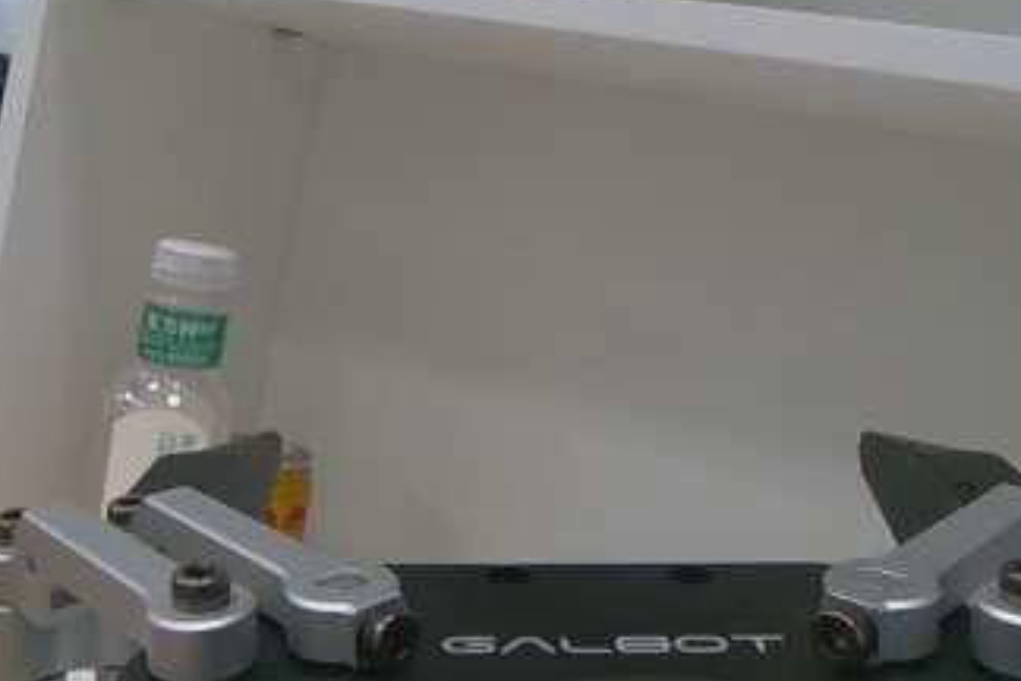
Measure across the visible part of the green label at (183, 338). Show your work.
Physical size ≈ 3.8 cm
Edge pixels: (141, 332), (222, 344)
Size in pixels = sqrt((222 - 141)^2 + (344 - 332)^2) = 82 px
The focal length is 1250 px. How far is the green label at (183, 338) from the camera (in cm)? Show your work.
Distance = focal length * physical size / size in pixels = 1250 * 3.8 / 82 = 57.9 cm
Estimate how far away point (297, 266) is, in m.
0.825
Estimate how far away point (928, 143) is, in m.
0.654
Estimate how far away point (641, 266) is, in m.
0.720
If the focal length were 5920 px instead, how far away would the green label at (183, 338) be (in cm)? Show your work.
Distance = focal length * physical size / size in pixels = 5920 * 3.8 / 82 = 274.3 cm
